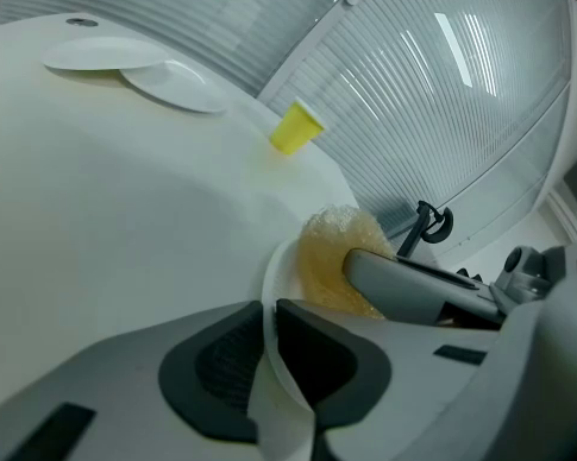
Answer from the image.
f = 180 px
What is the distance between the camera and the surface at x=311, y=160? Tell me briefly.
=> It's about 34.3 cm away.
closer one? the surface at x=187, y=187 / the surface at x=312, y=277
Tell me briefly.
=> The surface at x=187, y=187 is the nearer one.
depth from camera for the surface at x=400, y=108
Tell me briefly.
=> It's 43.5 cm away.
